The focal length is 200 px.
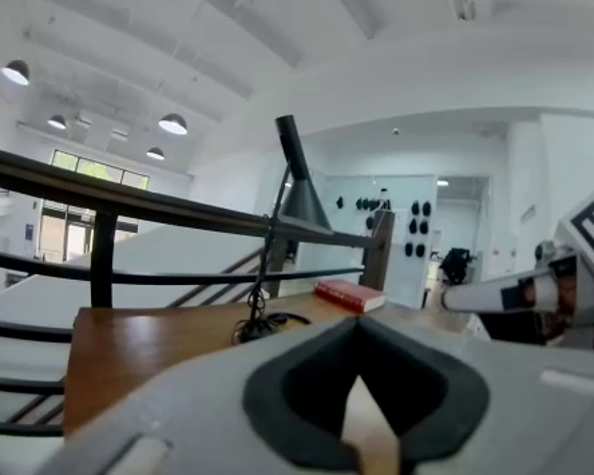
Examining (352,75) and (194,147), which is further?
(194,147)

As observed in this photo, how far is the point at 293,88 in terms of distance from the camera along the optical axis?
9.584ft

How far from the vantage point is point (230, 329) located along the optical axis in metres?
0.517

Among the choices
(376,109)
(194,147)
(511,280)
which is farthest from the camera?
(194,147)

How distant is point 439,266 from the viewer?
570.1cm

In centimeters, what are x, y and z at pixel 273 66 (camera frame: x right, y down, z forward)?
(-61.7, -317.7, 312.9)

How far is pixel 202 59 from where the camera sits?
3.154 m

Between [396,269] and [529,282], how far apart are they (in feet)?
12.622

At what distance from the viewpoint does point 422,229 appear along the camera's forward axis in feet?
10.489

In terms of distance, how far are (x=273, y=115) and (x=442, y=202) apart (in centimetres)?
631.6

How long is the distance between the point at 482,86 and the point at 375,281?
201.0 centimetres

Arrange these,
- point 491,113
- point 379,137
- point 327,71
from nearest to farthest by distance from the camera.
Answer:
point 491,113, point 327,71, point 379,137

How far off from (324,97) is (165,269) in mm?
2756

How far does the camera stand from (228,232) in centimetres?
70.0

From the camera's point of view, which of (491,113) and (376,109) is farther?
(376,109)

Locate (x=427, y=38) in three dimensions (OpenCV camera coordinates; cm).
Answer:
(130.5, -223.9, 129.6)

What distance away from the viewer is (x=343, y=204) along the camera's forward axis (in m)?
4.497

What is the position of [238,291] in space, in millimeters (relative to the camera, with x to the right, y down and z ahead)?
(-706, 640, 2464)

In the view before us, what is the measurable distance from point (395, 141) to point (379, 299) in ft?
13.169

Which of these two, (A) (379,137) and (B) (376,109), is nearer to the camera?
(B) (376,109)

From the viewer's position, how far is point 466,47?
0.998 metres

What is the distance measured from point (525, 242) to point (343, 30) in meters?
3.611

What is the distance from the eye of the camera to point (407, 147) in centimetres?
342.7
